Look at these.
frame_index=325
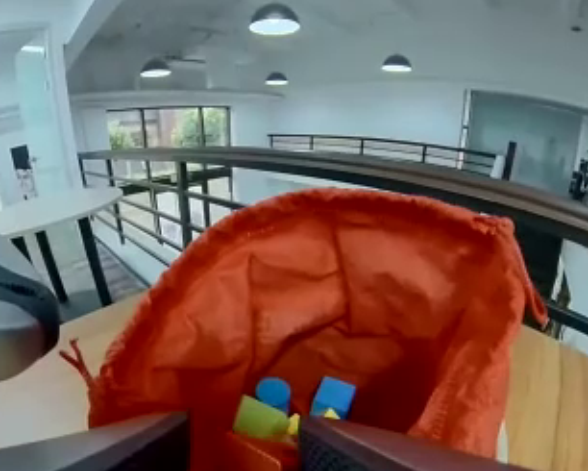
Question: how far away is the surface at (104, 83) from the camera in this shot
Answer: 4.82 m

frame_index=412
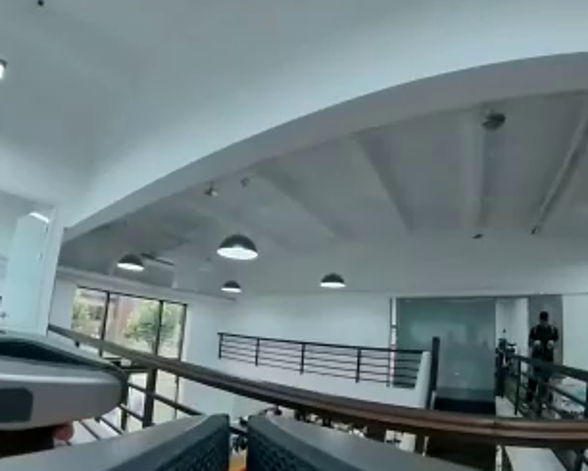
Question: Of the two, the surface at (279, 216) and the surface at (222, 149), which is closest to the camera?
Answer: the surface at (222, 149)

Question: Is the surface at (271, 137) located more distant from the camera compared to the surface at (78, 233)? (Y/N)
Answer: N

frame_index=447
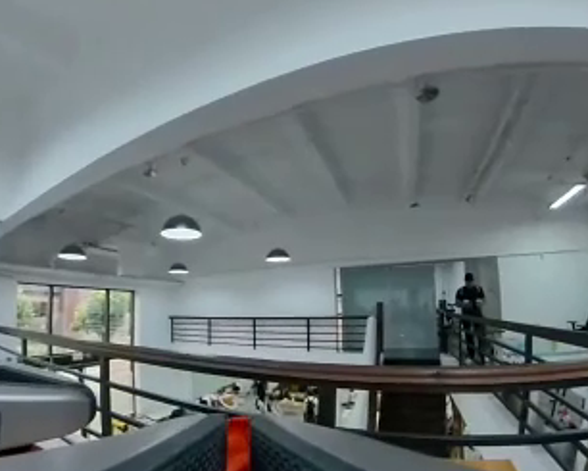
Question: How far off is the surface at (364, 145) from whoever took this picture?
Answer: 4.54 m

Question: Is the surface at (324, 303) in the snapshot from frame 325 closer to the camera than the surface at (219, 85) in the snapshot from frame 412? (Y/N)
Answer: Y

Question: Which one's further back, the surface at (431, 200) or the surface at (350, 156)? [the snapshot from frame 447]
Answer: the surface at (431, 200)

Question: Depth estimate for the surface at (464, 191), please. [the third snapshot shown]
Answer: 6.00 m

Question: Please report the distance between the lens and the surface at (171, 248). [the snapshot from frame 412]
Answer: 7.11 m

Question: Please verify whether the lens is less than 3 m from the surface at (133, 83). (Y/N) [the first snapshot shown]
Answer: N

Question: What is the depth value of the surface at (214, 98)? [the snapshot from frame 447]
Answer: 1.33 m

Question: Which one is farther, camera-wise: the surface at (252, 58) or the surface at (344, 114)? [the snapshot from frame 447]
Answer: the surface at (344, 114)

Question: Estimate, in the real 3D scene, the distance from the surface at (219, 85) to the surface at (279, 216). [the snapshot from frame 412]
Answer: 4.04 m

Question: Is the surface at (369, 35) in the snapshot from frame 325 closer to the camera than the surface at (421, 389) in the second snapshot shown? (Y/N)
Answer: N

